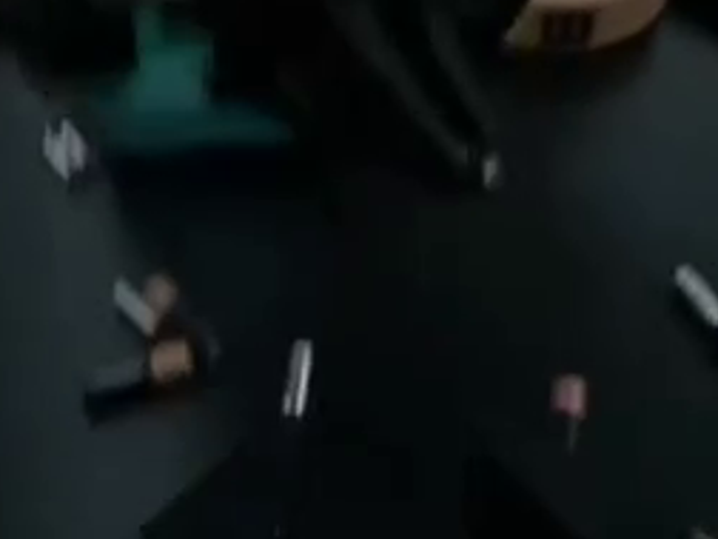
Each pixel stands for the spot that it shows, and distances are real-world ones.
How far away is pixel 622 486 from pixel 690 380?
0.061m

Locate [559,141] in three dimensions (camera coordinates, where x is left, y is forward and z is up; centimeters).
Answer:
(-10.4, 49.6, 6.7)

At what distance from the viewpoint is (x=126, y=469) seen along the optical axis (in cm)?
35.8

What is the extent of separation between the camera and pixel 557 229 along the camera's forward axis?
449 millimetres

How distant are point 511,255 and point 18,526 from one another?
0.803 feet

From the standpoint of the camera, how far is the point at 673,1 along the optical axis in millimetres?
586

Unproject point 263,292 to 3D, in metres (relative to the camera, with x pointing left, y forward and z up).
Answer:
(0.045, 0.424, -0.011)

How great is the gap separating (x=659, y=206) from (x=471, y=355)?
0.133 meters

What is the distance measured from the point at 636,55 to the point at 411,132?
344 millimetres

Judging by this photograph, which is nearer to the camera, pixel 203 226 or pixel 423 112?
pixel 423 112

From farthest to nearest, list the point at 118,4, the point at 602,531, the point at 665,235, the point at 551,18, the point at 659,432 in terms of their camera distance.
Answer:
1. the point at 551,18
2. the point at 665,235
3. the point at 659,432
4. the point at 118,4
5. the point at 602,531

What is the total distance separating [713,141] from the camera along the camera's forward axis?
492 mm

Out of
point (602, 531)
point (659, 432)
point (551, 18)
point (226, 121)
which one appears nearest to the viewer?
point (602, 531)

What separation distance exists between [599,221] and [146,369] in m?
0.224

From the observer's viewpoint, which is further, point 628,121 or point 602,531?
point 628,121

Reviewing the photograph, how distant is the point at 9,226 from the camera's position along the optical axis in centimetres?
46.0

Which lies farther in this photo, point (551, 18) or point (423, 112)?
point (551, 18)

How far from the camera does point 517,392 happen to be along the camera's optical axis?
382mm

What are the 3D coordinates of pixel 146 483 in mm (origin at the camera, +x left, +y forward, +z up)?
(83, 353, -83)

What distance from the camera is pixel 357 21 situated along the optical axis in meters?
0.252

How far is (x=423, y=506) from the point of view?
345mm

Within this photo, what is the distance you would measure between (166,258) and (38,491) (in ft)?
0.436

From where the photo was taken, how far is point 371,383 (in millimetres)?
386
